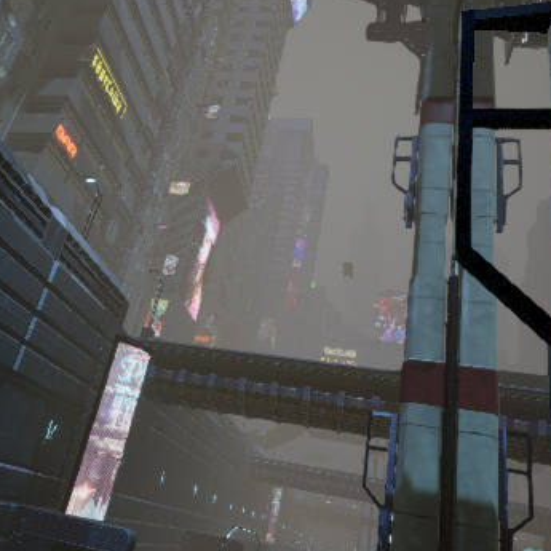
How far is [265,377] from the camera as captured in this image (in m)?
20.9

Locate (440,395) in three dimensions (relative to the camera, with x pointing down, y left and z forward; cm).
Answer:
(292, -393, 1250)

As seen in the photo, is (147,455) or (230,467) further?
(230,467)

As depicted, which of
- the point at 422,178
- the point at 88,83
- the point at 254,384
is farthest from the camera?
the point at 88,83

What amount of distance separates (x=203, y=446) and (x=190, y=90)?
1644 inches

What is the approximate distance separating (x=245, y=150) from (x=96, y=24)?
34.2m

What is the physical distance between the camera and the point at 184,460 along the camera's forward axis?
94.4ft

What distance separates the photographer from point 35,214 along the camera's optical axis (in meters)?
15.2

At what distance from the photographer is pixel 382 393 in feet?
65.7

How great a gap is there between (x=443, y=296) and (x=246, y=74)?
63005mm

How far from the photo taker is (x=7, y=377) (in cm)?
1382

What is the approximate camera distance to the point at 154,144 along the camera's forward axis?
46429mm

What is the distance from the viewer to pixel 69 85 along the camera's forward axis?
31.3m

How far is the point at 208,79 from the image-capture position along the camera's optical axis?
228 ft

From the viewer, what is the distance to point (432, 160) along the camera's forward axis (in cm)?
1593

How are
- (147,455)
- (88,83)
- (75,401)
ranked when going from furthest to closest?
(88,83) > (147,455) > (75,401)

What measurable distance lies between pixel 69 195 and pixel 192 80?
32496 mm

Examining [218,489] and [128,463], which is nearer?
[128,463]

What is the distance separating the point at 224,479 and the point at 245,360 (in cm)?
2067

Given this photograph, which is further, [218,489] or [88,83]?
[218,489]

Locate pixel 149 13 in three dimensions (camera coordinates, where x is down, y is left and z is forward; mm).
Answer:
(-20566, 10087, 40706)

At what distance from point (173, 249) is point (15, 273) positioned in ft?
146

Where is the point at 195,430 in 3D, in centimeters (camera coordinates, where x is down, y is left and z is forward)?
(948, 494, 3047)
